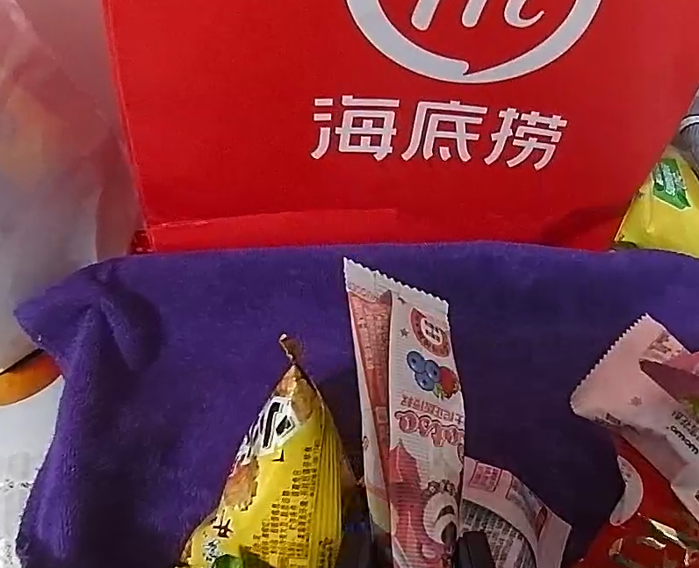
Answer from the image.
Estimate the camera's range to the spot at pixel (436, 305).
144 millimeters
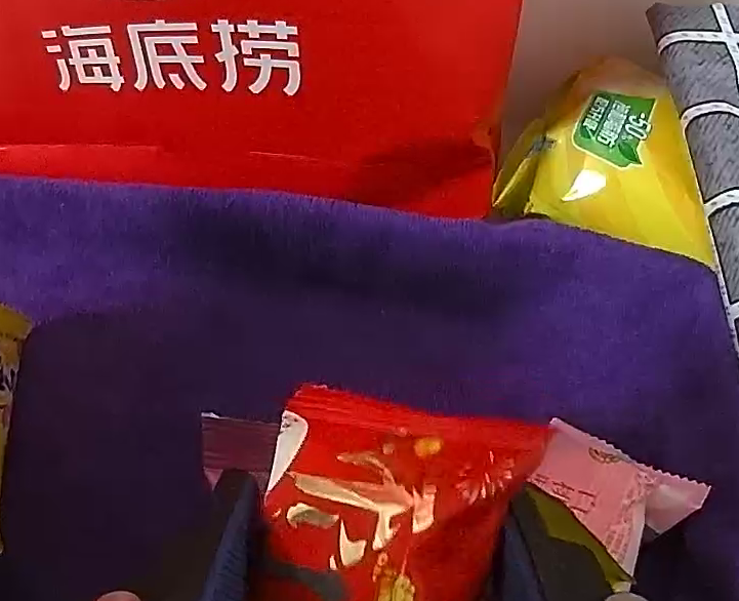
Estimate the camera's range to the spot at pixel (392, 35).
174 millimeters
